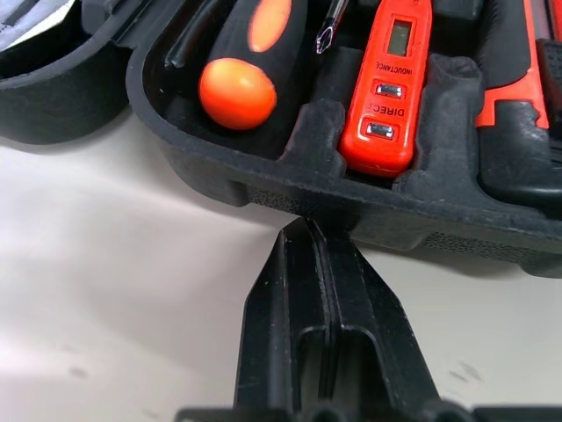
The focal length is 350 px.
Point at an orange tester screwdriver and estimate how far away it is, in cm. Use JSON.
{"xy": [252, 57], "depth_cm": 10.0}
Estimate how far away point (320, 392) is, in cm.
6.1
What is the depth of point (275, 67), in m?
0.10
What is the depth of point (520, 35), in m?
0.11
